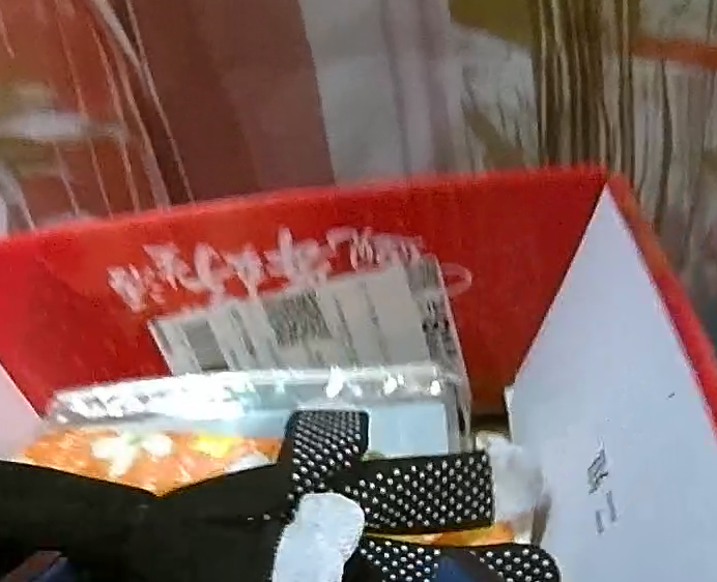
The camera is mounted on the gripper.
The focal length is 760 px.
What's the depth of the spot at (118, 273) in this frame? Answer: around 12.9 inches
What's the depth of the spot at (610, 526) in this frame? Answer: around 8.8 inches
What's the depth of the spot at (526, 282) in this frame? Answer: around 12.5 inches
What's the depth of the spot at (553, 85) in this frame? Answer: around 19.0 inches
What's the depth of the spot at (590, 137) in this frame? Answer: around 19.5 inches
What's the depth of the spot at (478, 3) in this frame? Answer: around 18.1 inches
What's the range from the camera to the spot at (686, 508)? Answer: around 7.2 inches
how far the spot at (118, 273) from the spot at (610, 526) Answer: around 8.9 inches
